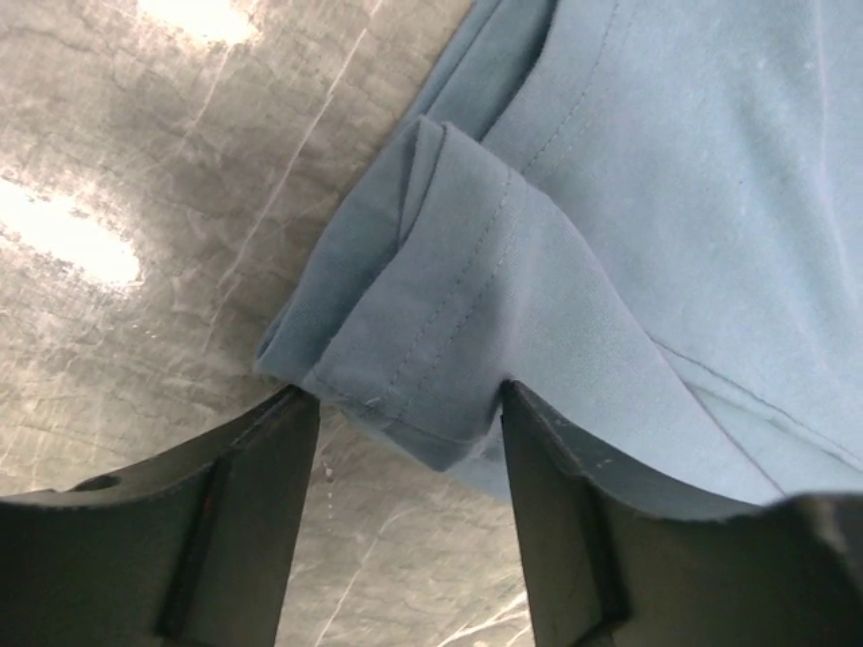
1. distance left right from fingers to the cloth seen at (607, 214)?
right: 2.3 inches
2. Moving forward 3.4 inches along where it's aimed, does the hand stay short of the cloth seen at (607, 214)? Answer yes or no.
no
